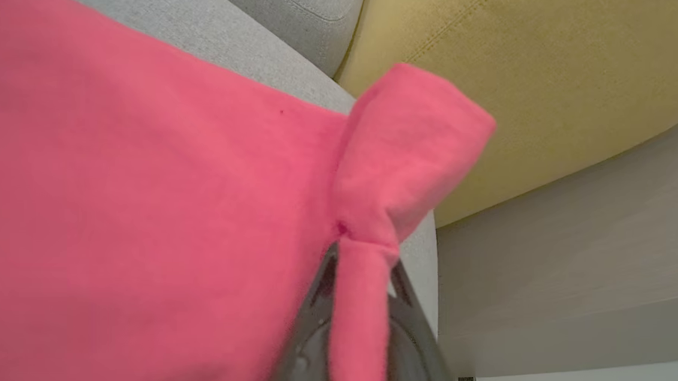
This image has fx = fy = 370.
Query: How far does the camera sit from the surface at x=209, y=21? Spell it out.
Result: Three hundred twenty-three millimetres
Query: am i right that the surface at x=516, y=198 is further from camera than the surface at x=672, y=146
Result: Yes
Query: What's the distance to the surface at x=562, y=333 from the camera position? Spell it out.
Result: Four hundred fifty millimetres
